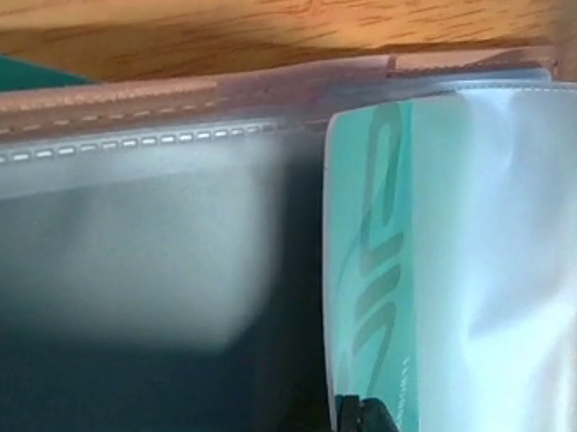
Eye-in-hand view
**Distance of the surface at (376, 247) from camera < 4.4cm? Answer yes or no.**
no

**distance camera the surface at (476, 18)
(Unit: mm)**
approximately 127mm

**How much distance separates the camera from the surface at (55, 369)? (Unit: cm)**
approximately 7.9cm

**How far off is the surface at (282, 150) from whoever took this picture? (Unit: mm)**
approximately 95mm

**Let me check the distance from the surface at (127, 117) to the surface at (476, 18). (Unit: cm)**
approximately 7.7cm

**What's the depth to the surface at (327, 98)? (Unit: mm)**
approximately 103mm

